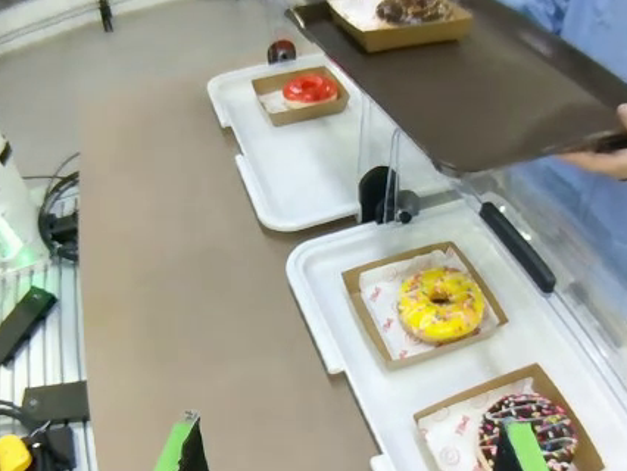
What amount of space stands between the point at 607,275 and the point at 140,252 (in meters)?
0.56

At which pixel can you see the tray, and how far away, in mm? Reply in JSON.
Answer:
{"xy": [483, 83], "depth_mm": 510}

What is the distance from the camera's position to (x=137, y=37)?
3450mm

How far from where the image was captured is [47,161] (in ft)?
7.96

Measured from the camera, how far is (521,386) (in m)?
0.48

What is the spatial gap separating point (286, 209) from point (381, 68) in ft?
0.81

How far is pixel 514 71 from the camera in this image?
20.88 inches

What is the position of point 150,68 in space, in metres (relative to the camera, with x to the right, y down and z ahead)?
(-0.983, -1.027, 3.041)

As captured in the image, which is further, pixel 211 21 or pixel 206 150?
pixel 211 21

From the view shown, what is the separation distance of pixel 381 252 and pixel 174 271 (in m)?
0.26

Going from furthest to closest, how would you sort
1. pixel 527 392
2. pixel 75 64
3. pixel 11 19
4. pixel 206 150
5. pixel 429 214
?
1. pixel 11 19
2. pixel 75 64
3. pixel 206 150
4. pixel 429 214
5. pixel 527 392

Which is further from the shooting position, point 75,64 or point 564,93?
point 75,64

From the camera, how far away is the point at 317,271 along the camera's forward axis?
61.7cm

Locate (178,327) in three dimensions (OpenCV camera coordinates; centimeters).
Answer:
(-15.5, 10.4, 59.2)

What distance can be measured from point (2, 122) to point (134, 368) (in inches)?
115.47

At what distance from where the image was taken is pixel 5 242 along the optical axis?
0.86 metres

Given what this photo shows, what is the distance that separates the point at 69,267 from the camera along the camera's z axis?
879mm

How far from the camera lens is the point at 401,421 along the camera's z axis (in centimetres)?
48.5
